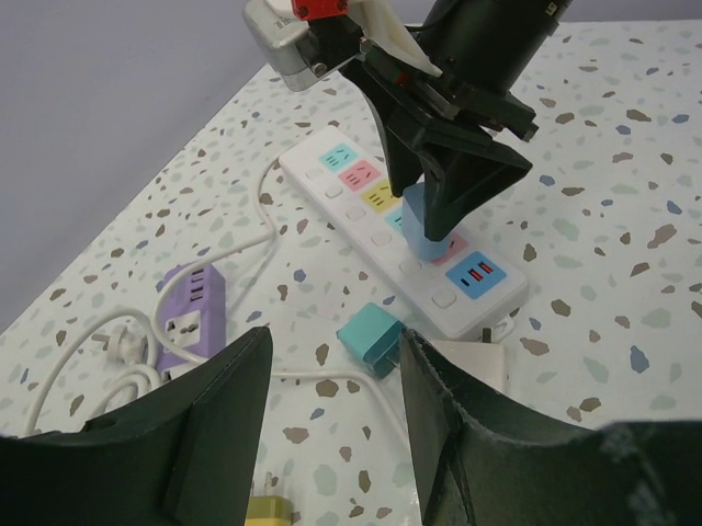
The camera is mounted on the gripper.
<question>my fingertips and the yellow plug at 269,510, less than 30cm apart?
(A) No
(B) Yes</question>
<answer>B</answer>
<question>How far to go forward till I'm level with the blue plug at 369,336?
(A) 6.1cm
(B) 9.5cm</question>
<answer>B</answer>
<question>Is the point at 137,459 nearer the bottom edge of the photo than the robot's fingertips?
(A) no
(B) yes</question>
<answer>B</answer>
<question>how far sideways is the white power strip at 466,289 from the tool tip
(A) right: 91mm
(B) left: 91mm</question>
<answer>A</answer>
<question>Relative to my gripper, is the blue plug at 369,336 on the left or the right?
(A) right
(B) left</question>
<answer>A</answer>
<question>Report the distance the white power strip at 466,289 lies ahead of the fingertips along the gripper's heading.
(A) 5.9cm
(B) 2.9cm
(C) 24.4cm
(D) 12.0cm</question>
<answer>D</answer>
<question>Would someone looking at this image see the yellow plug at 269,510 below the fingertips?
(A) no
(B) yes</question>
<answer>B</answer>
